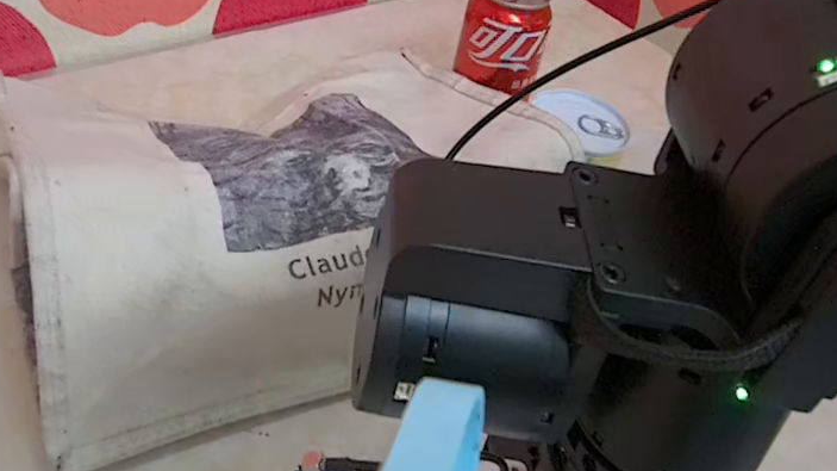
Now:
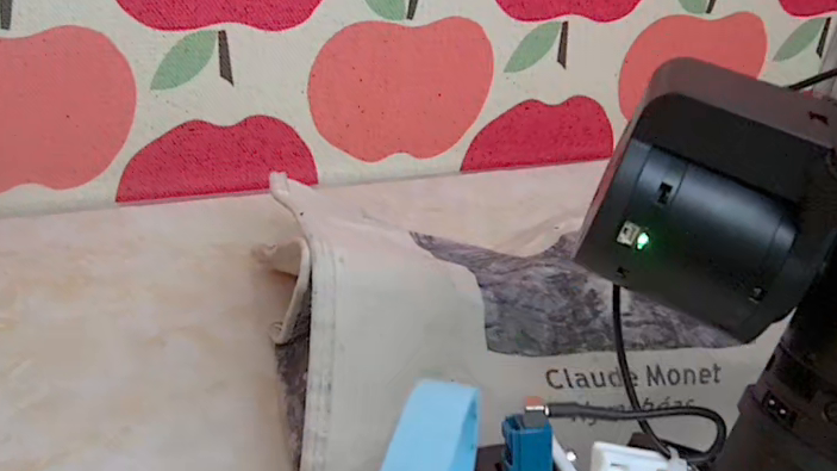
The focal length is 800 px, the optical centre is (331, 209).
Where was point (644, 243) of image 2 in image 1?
moved
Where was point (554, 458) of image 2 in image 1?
moved
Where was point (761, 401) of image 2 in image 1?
moved
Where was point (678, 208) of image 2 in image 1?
moved
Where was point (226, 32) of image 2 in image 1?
out of view
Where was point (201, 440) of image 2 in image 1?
out of view
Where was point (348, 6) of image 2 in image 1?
out of view
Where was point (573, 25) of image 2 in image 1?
out of view
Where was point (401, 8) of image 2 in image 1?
out of view
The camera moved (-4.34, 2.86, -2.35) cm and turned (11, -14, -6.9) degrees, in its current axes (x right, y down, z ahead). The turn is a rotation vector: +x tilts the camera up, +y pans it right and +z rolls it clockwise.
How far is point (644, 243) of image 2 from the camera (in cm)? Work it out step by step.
In image 1: it moved, so can't triangulate
Depth by eye ≈ 21.6 cm
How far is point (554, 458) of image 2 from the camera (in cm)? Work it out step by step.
In image 1: it moved, so can't triangulate
Depth by eye ≈ 25.3 cm
